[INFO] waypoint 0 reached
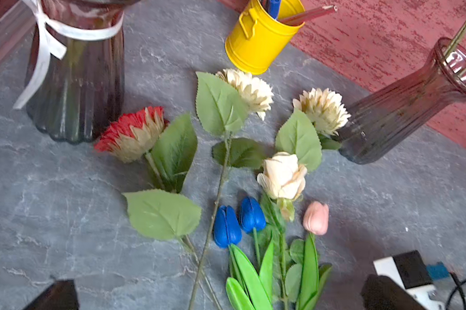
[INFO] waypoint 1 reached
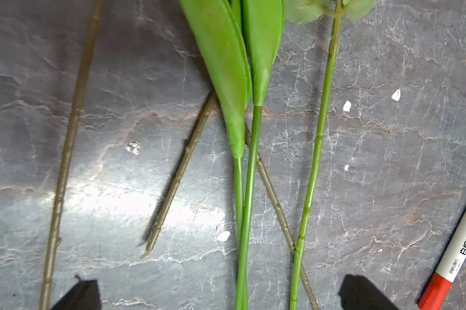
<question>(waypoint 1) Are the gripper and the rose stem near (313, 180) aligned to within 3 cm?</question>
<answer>no</answer>
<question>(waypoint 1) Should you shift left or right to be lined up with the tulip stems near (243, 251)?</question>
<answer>right</answer>
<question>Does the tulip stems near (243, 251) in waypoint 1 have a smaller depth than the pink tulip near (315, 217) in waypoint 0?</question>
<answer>yes</answer>
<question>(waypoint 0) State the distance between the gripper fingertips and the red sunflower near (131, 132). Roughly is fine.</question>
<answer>approximately 25 cm</answer>
